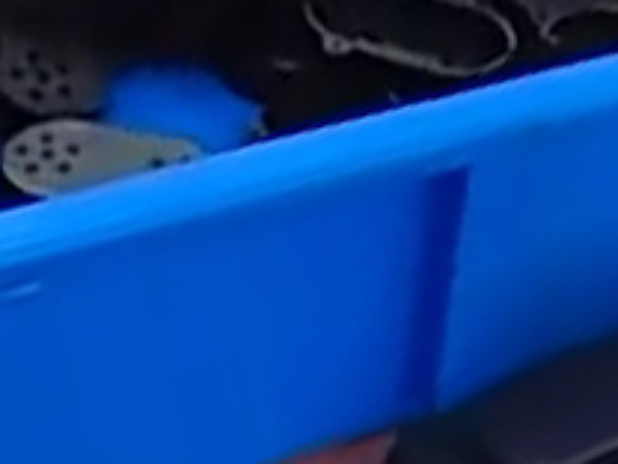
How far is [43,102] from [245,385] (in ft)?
0.465

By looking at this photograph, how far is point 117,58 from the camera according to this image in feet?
1.722

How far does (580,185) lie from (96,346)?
10.5 centimetres

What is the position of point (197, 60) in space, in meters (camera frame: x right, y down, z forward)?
(-0.029, -0.045, 0.533)

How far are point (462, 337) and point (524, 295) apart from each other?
1.6 centimetres

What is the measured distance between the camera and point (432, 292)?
16.16 inches

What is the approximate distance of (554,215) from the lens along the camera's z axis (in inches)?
16.32

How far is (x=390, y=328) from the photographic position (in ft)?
1.350

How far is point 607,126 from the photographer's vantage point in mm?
404

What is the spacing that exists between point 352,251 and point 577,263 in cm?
6.2

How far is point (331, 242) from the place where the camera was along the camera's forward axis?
1.262 ft

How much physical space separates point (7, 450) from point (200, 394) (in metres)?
0.039

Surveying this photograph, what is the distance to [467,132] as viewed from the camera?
38.6 cm

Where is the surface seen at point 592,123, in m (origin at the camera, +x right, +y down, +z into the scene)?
(0.056, -0.021, 0.402)

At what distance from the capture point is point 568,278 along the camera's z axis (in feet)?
1.410

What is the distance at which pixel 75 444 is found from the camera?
393mm

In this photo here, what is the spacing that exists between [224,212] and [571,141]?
0.256 feet

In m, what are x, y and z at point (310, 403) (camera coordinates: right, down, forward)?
(0.000, 0.035, 0.418)
